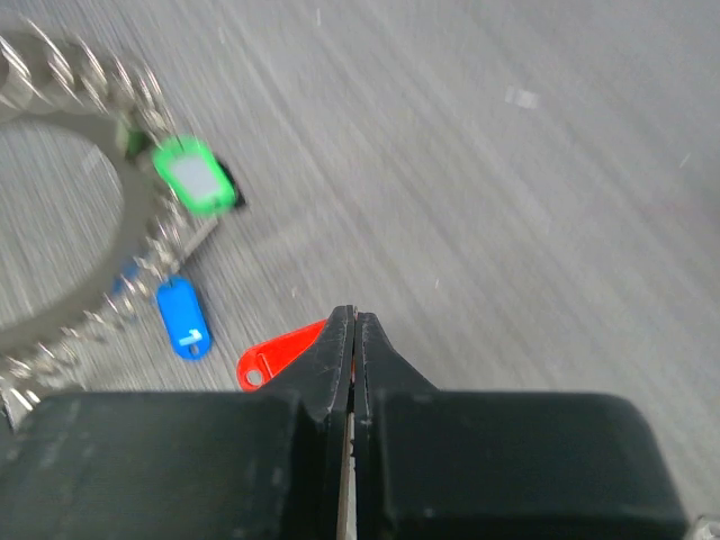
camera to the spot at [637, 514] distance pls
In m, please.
Roughly 0.029 meters.
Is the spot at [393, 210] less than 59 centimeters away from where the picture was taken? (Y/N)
Y
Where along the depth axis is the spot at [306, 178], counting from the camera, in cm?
The depth is 28.5 centimeters.
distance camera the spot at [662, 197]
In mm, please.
I'd estimate 276 millimeters.
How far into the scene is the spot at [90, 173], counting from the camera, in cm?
It's about 29.1 centimeters away.
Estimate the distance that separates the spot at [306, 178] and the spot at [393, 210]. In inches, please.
Around 2.4 inches, point to point.
